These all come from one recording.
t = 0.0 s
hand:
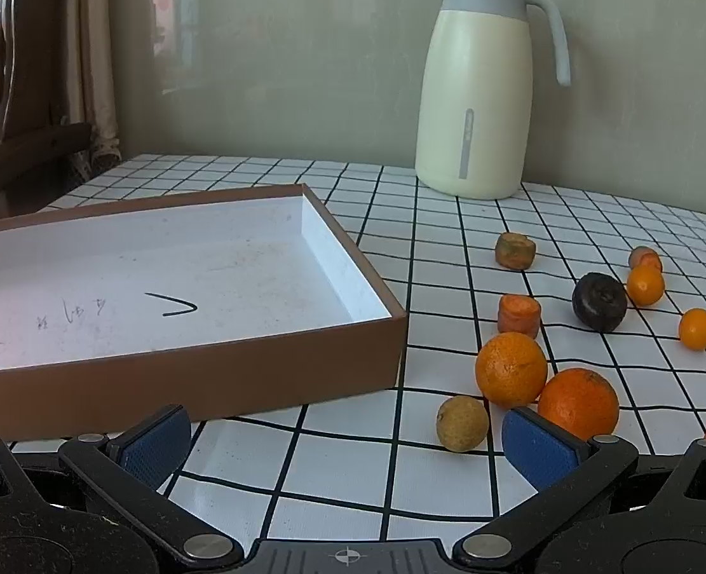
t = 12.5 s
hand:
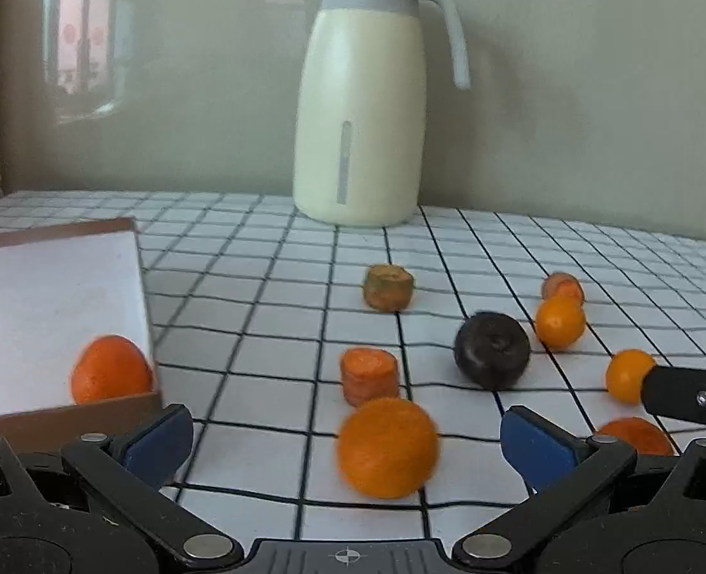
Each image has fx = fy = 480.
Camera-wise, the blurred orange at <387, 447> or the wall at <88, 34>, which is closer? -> the blurred orange
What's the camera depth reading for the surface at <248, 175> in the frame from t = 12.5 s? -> 580 mm
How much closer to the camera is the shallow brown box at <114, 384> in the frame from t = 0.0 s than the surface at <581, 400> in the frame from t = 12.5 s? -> 40 mm
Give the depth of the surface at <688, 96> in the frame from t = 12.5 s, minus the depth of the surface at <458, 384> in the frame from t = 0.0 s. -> 261 mm
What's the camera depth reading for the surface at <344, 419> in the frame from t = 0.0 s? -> 229 mm
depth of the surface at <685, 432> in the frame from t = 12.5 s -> 205 mm
